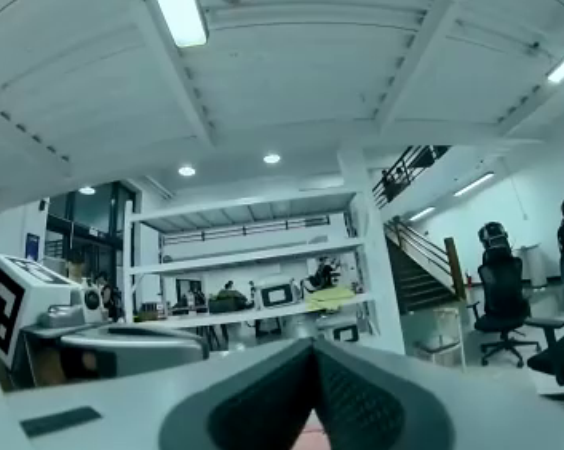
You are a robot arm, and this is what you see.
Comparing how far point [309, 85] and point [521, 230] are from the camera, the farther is point [521, 230].
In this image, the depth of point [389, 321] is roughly 1.79 metres.
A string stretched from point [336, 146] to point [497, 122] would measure 2.48 metres.
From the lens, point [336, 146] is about 2.64 metres away.
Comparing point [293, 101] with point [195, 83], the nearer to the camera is point [195, 83].
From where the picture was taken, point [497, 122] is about 2.47 metres away.
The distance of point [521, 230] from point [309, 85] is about 4.29 metres.
